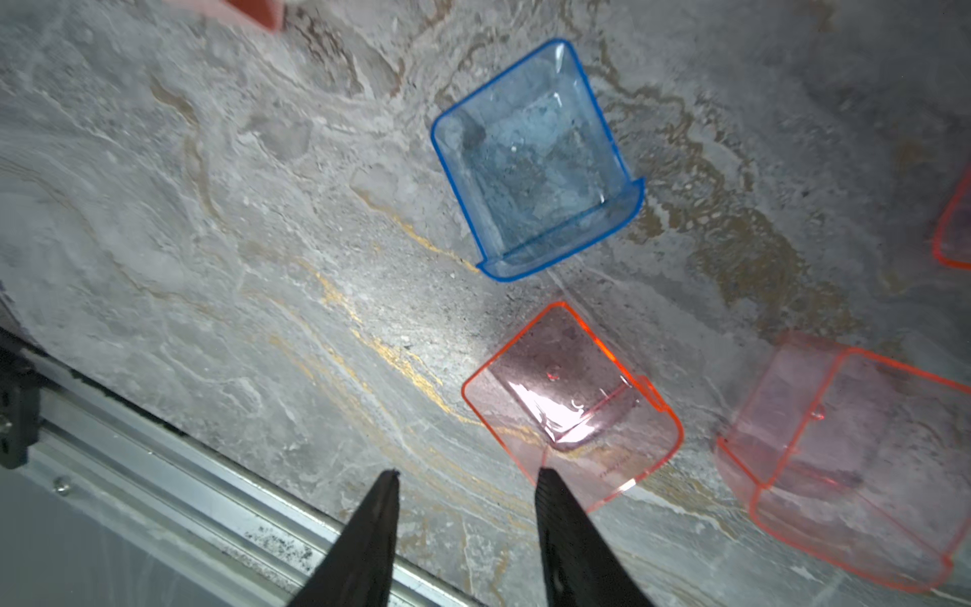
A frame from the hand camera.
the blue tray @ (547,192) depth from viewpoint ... 13.4 cm
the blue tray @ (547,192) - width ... 6.1 cm
